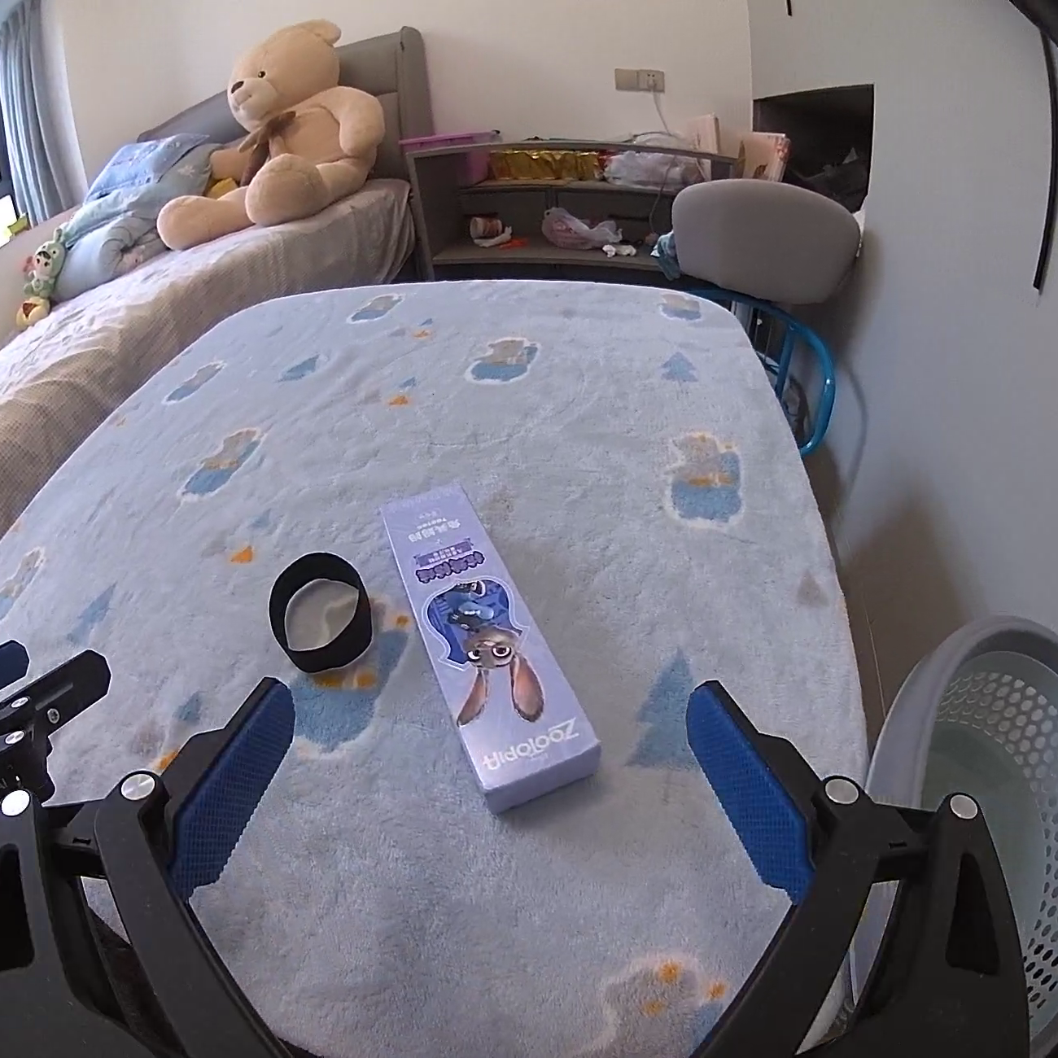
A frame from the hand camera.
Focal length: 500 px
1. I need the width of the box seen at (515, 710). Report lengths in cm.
4.1 cm
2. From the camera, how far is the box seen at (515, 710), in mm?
165 mm
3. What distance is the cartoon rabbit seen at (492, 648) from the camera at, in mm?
183 mm
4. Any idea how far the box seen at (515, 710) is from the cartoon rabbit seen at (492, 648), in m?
0.027 m
